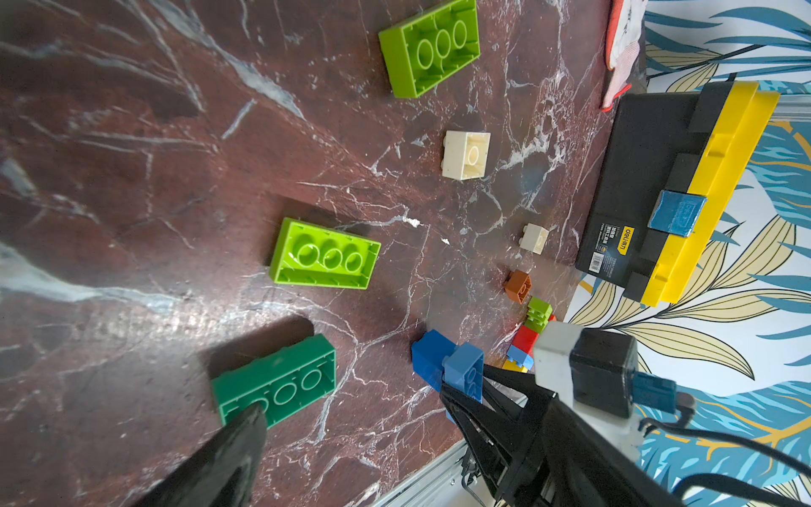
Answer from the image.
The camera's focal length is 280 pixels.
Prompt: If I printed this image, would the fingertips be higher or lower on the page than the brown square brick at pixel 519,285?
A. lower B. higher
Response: A. lower

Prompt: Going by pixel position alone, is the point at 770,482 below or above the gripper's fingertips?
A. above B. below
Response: B. below

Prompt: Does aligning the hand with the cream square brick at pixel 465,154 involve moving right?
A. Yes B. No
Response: A. Yes

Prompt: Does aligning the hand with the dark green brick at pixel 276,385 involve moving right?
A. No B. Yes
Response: A. No

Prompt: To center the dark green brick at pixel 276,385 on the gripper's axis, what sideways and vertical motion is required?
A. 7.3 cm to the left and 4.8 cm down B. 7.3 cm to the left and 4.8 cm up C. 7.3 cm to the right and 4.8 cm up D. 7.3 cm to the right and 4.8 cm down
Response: A. 7.3 cm to the left and 4.8 cm down

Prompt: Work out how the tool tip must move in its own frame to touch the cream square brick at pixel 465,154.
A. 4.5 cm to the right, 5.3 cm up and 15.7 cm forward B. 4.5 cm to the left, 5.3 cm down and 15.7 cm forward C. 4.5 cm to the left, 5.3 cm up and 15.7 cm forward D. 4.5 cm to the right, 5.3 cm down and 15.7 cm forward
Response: A. 4.5 cm to the right, 5.3 cm up and 15.7 cm forward

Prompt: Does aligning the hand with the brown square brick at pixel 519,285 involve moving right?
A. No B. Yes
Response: B. Yes

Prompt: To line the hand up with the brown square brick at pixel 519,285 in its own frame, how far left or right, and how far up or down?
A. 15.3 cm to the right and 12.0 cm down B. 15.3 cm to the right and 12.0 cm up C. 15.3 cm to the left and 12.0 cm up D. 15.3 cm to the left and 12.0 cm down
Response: A. 15.3 cm to the right and 12.0 cm down

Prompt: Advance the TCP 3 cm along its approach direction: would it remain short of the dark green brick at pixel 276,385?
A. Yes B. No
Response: A. Yes

